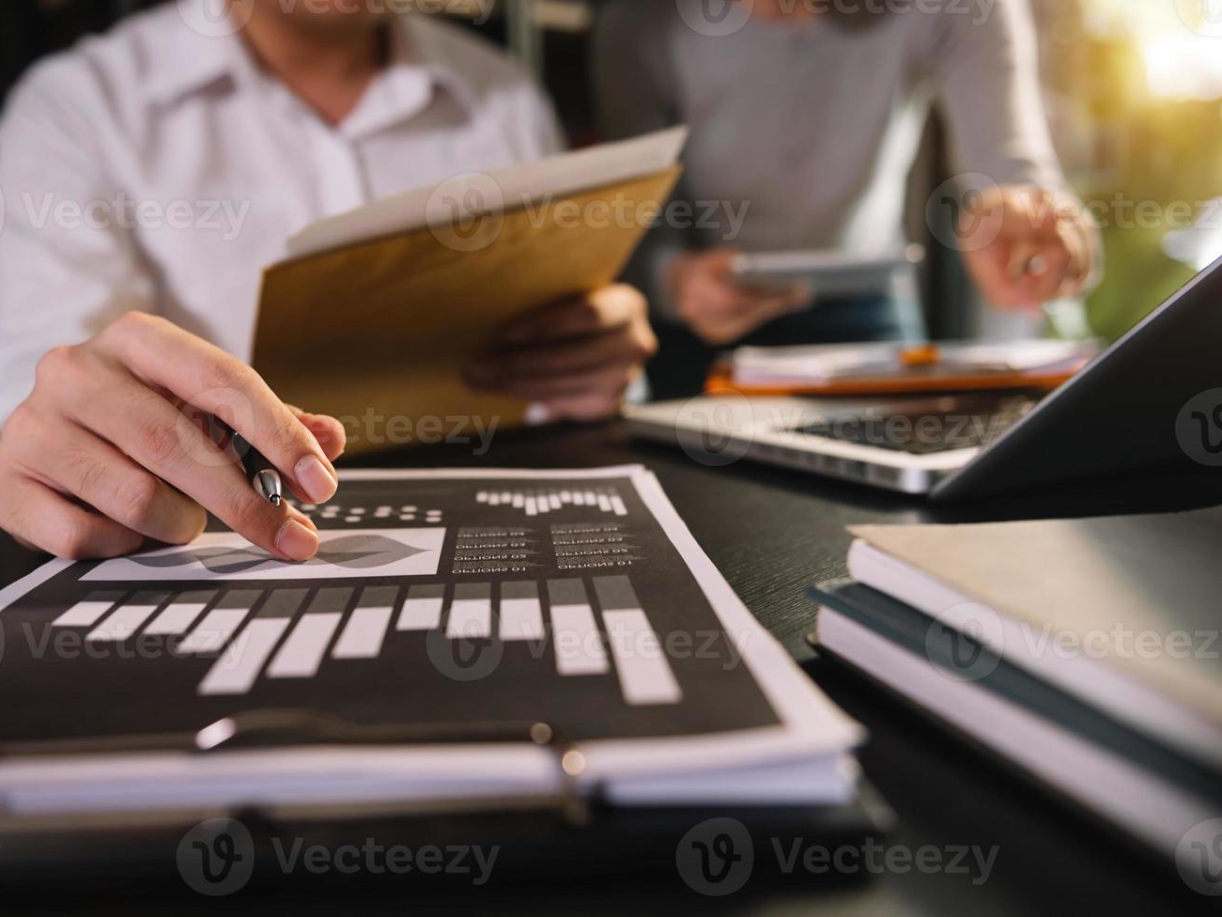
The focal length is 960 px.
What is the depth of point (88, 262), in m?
0.680
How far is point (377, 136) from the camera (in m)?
0.827
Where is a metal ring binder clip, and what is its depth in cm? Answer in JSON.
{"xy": [281, 738], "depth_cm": 21.5}
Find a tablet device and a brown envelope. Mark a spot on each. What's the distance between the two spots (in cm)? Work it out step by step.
Tablet device: pixel (824, 271), depth ~ 68.0 cm
Brown envelope: pixel (436, 312), depth ~ 50.7 cm
Difference in the image plane ~ 26.5 cm
Depth difference = 68.0 - 50.7 = 17.3 cm
Distance = sqrt(difference in the image plane**2 + depth difference**2) = sqrt(26.5**2 + 17.3**2) = 31.6 cm
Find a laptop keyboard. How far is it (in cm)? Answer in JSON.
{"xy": [928, 425], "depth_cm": 48.5}
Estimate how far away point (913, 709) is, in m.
0.249
